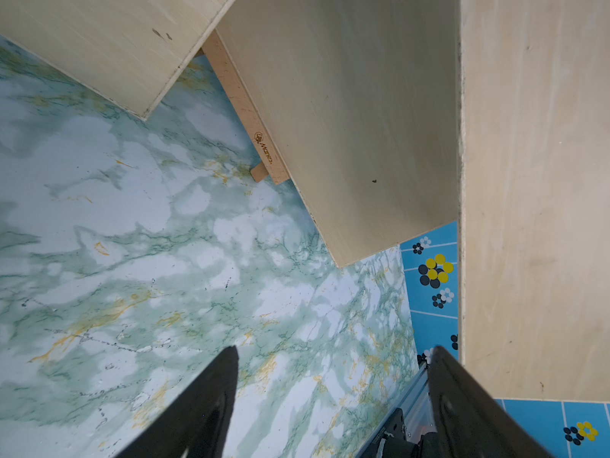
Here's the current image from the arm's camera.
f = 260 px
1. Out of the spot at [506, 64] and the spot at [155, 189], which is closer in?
spot at [506, 64]
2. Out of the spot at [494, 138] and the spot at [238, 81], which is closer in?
spot at [494, 138]
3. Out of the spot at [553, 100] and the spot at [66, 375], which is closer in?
spot at [553, 100]
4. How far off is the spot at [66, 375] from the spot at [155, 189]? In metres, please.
0.146
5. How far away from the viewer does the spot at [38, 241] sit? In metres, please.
0.200
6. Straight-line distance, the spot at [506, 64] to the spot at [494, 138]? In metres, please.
0.033
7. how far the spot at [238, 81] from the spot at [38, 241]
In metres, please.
0.227
